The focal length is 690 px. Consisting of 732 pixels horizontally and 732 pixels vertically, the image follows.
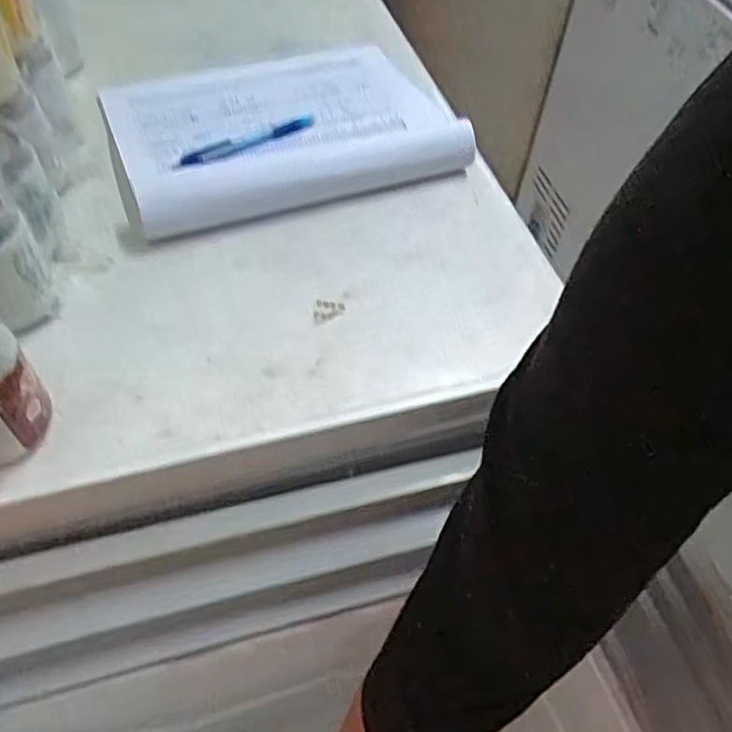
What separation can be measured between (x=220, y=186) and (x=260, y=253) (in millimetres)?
62

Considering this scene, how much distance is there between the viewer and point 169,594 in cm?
44.6

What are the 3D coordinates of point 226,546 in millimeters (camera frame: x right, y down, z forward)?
(-91, 118, 451)

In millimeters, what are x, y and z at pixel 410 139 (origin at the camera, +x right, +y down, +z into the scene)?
(39, -201, 609)

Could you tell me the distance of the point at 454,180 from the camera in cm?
61.3

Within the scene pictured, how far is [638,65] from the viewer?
4.047 feet

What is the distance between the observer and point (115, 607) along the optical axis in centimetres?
44.0

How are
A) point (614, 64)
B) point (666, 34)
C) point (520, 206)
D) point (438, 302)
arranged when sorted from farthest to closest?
1. point (520, 206)
2. point (614, 64)
3. point (666, 34)
4. point (438, 302)

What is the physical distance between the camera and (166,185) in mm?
535

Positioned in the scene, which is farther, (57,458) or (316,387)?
(316,387)

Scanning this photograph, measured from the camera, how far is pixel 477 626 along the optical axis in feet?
1.096

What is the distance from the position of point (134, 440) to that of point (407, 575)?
21.2cm

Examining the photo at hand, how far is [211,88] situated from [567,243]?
110.2cm

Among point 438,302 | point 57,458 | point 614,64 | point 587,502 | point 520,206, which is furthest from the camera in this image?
point 520,206

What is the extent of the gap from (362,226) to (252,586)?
11.71 inches

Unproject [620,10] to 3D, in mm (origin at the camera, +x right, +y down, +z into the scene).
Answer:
(439, -614, 1185)

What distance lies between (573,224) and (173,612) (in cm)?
134.1

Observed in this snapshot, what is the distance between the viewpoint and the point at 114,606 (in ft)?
1.443

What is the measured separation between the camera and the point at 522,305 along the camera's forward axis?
538 millimetres

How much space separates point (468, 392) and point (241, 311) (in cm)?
17.8

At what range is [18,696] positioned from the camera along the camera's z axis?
0.435m

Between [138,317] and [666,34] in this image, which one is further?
[666,34]
